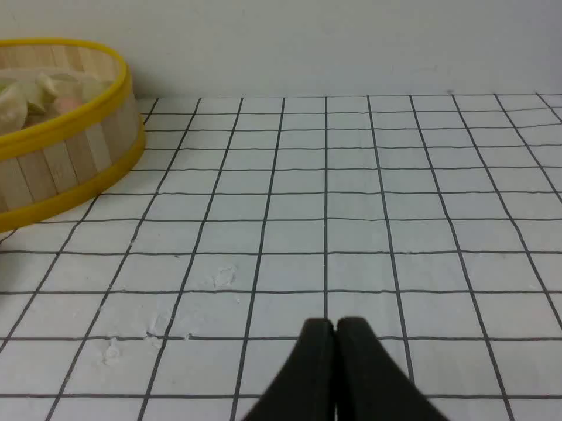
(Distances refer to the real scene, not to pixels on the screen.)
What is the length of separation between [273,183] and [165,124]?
0.156 metres

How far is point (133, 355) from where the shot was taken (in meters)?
0.305

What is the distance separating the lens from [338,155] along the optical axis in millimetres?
479

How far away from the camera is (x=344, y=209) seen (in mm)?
412

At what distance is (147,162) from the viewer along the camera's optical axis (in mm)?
478

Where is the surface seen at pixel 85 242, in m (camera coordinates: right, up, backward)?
(-0.140, -0.023, -0.389)

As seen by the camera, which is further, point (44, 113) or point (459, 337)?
point (44, 113)

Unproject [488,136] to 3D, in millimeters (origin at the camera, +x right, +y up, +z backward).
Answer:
(198, 71, -498)

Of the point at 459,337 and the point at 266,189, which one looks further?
the point at 266,189

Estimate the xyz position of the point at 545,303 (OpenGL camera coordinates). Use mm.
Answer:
(166, -58, -325)

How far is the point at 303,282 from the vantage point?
348mm

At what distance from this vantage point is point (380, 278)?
34.8 cm

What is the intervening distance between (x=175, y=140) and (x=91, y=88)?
86 millimetres

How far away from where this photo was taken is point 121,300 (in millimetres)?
341

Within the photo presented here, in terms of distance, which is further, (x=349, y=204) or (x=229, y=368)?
(x=349, y=204)

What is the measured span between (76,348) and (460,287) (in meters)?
0.237

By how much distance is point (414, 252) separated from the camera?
14.51 inches

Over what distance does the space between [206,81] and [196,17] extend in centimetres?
6.9

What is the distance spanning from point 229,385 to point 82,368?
0.273ft

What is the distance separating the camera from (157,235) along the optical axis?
1.293 feet

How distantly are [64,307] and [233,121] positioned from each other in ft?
0.872
